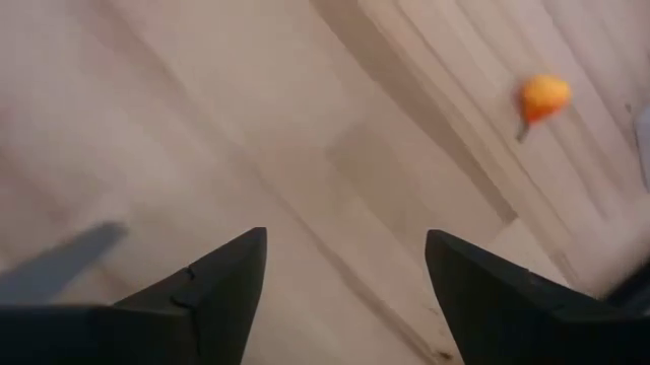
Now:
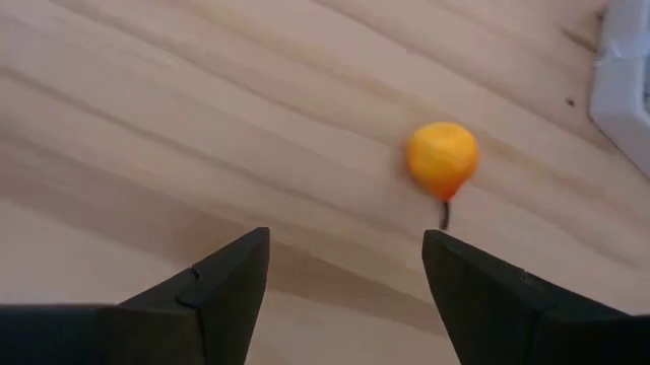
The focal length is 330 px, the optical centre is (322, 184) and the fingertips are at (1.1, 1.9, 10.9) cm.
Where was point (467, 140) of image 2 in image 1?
[563, 90]
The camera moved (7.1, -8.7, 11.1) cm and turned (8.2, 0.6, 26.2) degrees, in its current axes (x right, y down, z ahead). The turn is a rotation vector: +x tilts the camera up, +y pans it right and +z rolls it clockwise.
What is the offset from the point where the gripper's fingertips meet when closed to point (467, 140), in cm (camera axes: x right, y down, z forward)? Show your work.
Same point in image 1: (563, 90)
Lens distortion: small
Corrected for the turn = (563, 90) rotated by (-8.2, -0.6, -26.2) degrees = (494, 49)
Parallax in y = 49 - 140 = -91 px
Pixels from centre = 49 - 184 = -135 px
Depth = (focal length * move down - pixels from centre * move ahead) / parallax = (330 * (-8.7) - (-135) * 11.1) / (-91) = (-2871 - (-1498.5)) / (-91) = -1372.5 / (-91) = 15.1 cm
Right of the camera = (x - centre x) * depth / focal length = (467 - 322) * 15.1 / 330 = 6.6 cm
Down from the camera = (y - centre y) * depth / focal length = (140 - 184) * 15.1 / 330 = -2.0 cm
Offset = (right, down, depth) - fingertips = (6.6, -2.0, 15.1) - (1.1, 1.9, 10.9) = (5.5, -3.9, 4.2) cm
Would closing now pinch that exact spot? no
